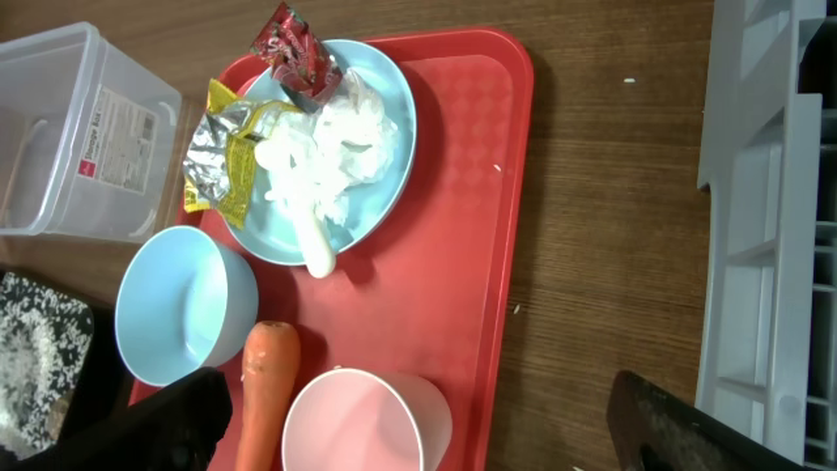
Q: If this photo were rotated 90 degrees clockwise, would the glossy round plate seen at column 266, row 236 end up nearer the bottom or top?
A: top
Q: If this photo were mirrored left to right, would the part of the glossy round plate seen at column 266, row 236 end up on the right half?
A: yes
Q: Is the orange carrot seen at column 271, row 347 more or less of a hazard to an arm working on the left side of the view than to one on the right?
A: more
